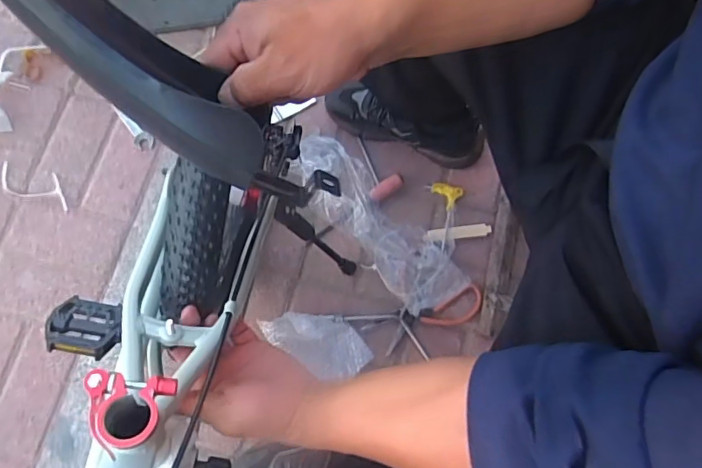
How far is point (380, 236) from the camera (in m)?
0.797
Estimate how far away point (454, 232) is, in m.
0.869
